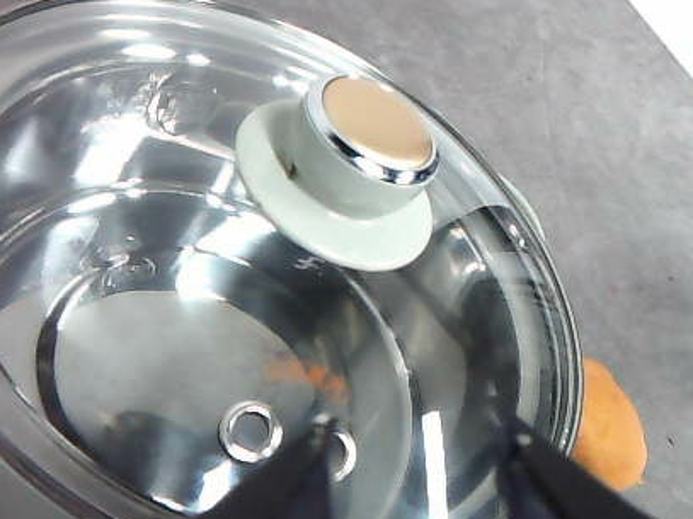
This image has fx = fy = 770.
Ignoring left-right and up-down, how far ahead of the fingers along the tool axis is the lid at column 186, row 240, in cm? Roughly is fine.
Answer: 22 centimetres
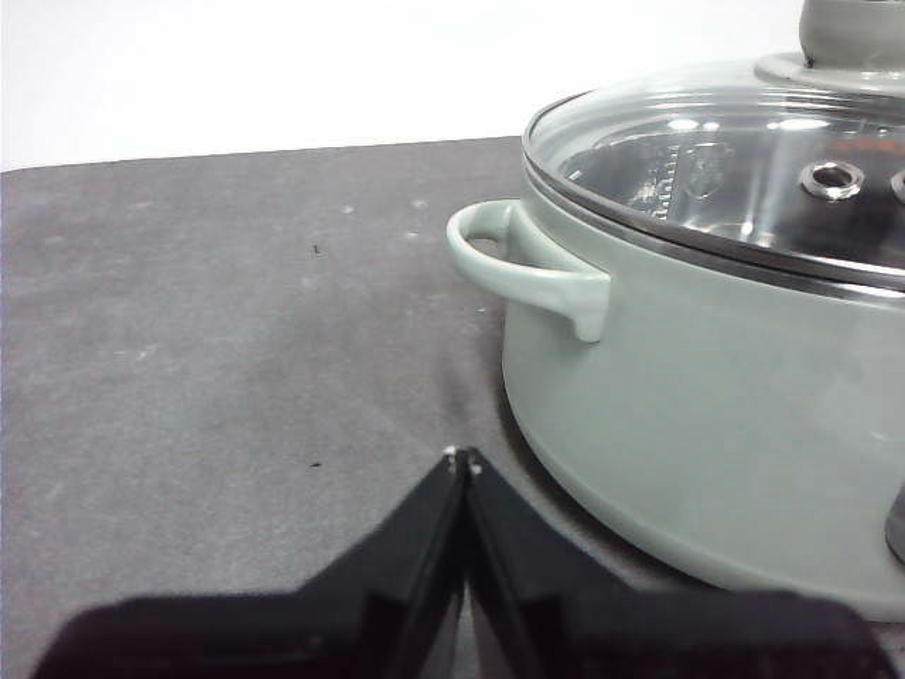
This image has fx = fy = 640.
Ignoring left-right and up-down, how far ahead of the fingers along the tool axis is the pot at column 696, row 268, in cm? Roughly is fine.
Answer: 6 centimetres
